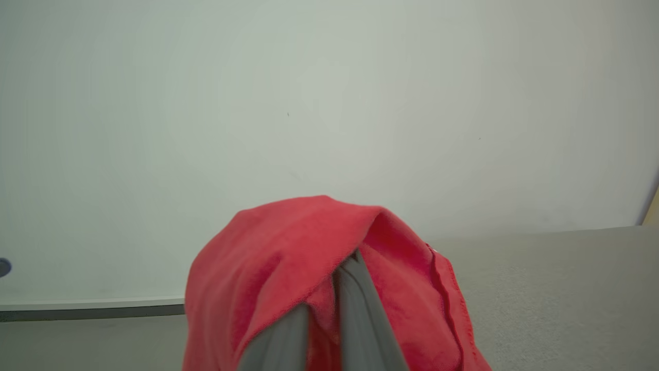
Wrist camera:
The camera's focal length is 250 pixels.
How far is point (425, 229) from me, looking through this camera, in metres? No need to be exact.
Around 0.80 metres.
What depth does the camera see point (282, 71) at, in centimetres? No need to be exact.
About 59 centimetres.
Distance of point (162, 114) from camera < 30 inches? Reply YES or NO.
YES
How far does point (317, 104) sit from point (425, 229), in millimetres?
Somewhere around 500 millimetres.
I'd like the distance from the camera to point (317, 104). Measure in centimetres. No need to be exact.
Estimated at 63 centimetres.
